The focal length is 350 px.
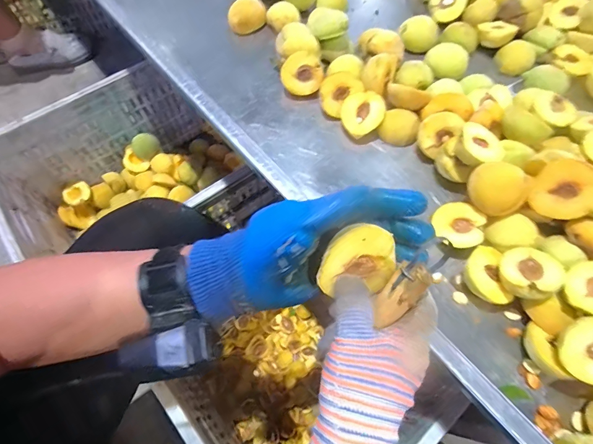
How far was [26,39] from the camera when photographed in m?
1.011

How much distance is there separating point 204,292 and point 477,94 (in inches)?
17.95

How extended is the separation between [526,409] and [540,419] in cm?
1.6

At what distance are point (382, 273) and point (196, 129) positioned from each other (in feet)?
2.621

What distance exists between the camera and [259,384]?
0.665 m

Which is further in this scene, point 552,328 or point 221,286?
point 552,328

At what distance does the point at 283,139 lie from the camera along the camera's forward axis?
48.9cm

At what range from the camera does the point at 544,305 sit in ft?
1.184

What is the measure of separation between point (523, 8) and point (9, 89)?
1.351 m

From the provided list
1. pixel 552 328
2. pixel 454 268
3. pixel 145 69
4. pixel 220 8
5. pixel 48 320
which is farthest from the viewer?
pixel 145 69

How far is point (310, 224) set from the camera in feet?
0.778

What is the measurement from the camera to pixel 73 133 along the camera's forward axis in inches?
28.49

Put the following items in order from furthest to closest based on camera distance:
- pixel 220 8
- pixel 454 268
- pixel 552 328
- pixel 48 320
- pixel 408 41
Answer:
pixel 220 8, pixel 408 41, pixel 454 268, pixel 552 328, pixel 48 320

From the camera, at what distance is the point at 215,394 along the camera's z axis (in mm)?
661

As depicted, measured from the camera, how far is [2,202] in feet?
2.028

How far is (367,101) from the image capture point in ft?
1.579

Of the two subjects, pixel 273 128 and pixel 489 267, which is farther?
pixel 273 128

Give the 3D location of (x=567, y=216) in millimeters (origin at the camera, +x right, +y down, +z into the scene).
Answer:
(284, -6, 367)

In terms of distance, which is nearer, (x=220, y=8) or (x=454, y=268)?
(x=454, y=268)

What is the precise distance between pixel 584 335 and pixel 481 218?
143 millimetres

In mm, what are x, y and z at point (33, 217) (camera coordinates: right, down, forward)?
(-524, -9, 699)

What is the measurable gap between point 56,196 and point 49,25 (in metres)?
0.650

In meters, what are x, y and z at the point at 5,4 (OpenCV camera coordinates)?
(-0.867, -0.649, 1.043)
